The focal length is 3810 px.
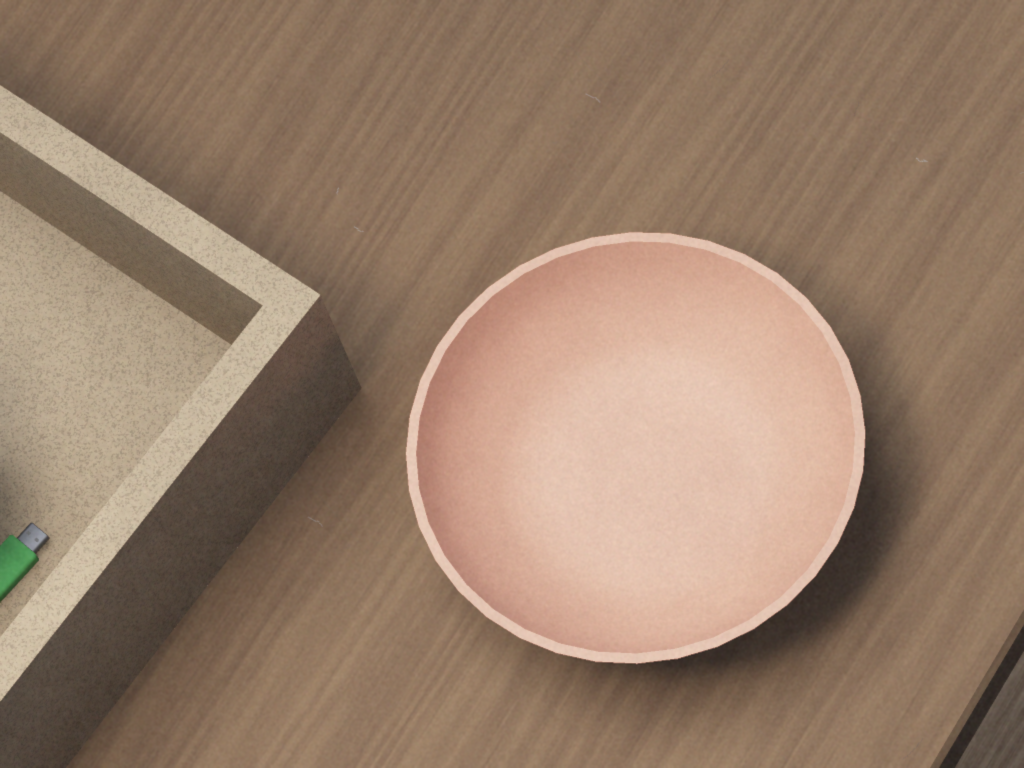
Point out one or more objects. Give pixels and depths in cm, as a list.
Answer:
- bowl [635,447]: 117.0 cm

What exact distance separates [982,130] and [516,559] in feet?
0.67

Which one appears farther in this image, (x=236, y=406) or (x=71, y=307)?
(x=71, y=307)

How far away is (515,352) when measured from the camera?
3.845ft

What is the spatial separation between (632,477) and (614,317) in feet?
0.17

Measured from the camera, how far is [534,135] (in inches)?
47.96

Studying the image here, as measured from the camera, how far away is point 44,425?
1199 millimetres

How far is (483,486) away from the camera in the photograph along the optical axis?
3.815 feet

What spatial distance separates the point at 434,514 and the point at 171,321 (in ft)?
0.40

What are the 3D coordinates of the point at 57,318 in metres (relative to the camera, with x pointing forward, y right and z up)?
(1.212, -0.145, 0.021)

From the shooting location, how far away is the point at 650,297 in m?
1.17

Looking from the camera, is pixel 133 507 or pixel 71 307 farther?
pixel 71 307

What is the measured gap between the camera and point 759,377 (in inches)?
45.91

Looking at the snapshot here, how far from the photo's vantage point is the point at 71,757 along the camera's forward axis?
1158 mm

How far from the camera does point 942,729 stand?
1129mm

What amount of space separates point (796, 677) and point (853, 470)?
0.07m

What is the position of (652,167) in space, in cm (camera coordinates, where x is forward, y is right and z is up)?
(120.9, 4.5, 6.9)
